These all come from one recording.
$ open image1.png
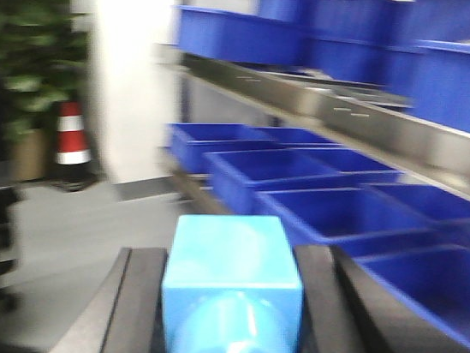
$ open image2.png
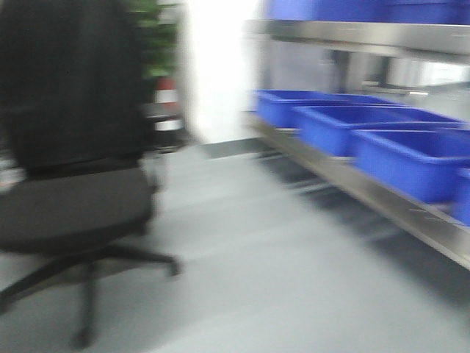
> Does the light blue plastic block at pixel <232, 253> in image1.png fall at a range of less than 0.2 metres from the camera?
Yes
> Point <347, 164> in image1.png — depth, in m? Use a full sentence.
The distance between the lens and point <347, 164> in image1.png is 2.10 metres.
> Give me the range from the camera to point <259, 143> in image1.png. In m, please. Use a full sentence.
Relative to the camera, point <259, 143> in image1.png sits at a depth of 2.13 metres.
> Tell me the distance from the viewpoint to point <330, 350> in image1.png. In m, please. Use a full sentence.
Point <330, 350> in image1.png lies at roughly 0.08 metres from the camera.
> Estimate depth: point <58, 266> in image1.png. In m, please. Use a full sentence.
Looking through the camera, point <58, 266> in image1.png is about 1.84 metres away.
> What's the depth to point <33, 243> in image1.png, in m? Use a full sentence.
The range from the camera to point <33, 243> in image1.png is 2.01 metres.
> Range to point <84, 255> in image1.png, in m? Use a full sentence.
In camera coordinates, point <84, 255> in image1.png has a depth of 1.91 metres.
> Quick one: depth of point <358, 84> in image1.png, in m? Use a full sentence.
Measured from the camera, point <358, 84> in image1.png is 1.52 metres away.
